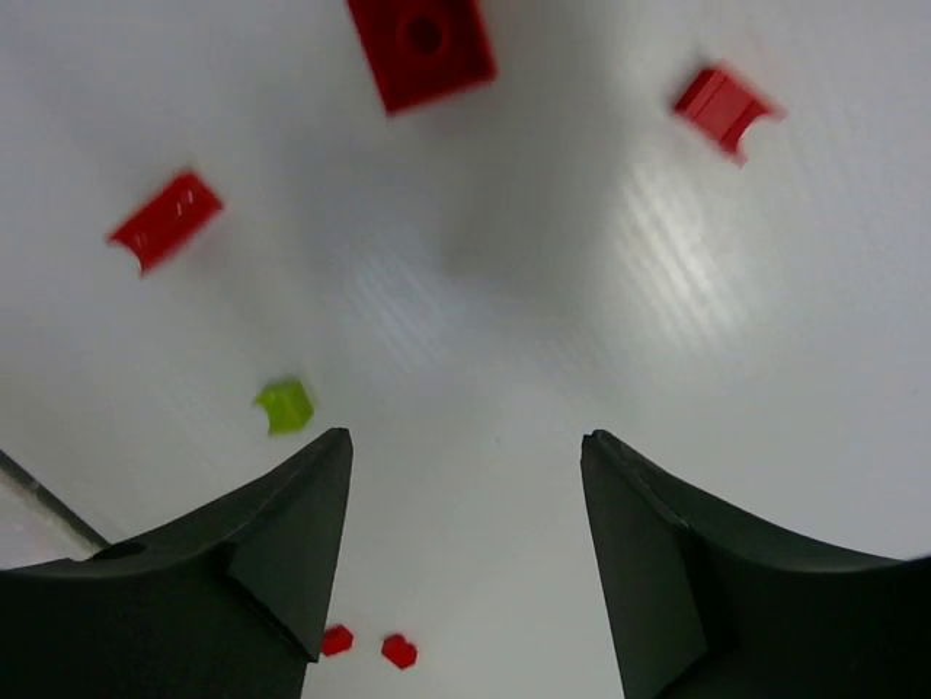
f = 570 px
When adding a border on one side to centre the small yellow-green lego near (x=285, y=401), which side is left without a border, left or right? Right
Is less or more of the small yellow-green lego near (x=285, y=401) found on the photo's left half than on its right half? More
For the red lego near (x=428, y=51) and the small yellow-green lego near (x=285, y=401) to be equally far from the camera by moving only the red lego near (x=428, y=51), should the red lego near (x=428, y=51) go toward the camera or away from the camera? Away from the camera
